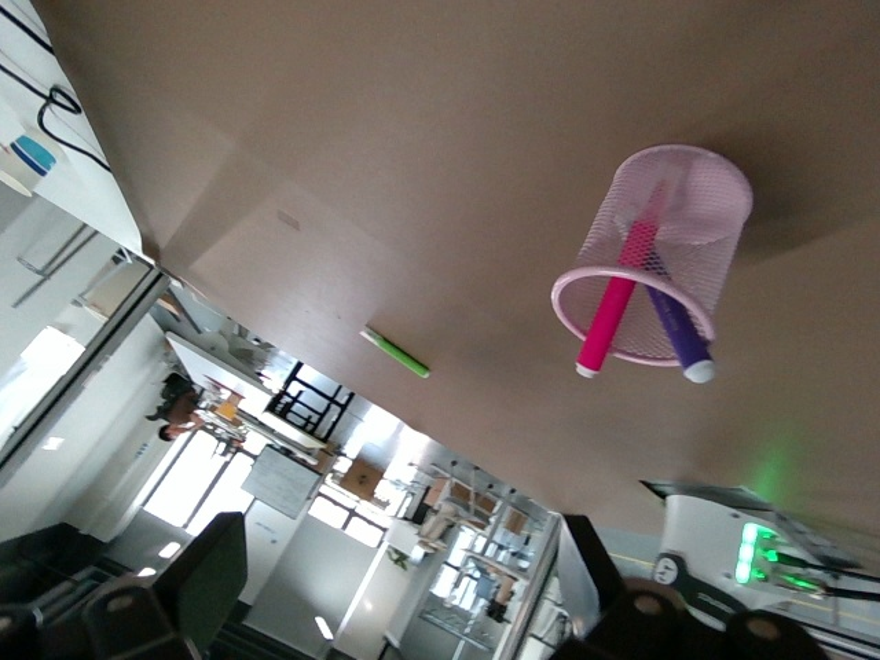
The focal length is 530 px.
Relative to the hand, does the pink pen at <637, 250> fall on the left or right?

right

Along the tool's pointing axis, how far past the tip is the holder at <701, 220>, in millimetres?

~137 millimetres

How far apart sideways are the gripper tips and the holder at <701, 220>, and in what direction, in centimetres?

right by 15.3 centimetres

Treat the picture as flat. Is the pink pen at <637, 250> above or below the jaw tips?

above

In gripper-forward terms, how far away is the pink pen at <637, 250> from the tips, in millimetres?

~126 millimetres

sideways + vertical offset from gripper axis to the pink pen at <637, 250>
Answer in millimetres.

right by 114 millimetres, up by 88 millimetres

